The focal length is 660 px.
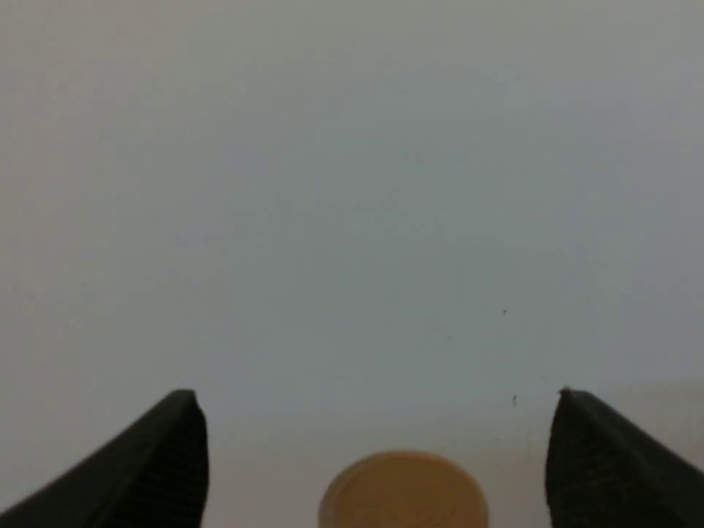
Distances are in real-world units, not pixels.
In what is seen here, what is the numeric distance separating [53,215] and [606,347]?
26.3 cm

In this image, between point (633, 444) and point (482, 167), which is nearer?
point (633, 444)

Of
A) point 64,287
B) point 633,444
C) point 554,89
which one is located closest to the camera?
point 633,444

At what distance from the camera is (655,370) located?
1.028 ft

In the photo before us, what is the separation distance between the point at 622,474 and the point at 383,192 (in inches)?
8.32

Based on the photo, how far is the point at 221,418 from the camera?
0.345m

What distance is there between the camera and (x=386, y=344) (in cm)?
32.0

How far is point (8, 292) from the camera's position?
0.325m

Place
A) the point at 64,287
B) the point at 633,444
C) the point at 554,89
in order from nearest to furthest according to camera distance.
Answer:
the point at 633,444 → the point at 554,89 → the point at 64,287

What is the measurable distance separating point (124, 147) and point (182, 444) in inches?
8.55

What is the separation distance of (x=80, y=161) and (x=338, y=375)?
0.507 ft

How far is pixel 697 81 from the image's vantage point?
0.262 metres

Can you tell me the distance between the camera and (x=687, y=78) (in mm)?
262

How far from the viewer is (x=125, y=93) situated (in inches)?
11.10

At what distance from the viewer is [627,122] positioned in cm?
27.0

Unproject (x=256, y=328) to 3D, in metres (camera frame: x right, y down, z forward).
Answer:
(-0.046, 0.032, 0.322)

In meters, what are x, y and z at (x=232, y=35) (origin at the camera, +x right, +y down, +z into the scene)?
(-0.048, -0.092, 0.269)

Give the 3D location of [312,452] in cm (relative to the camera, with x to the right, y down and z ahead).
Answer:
(-2.1, 10.0, 35.0)

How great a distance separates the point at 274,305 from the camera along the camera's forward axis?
1.037 feet

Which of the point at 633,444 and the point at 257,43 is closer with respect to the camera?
the point at 633,444

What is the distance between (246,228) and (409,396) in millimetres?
116

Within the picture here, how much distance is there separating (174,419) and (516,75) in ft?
0.704
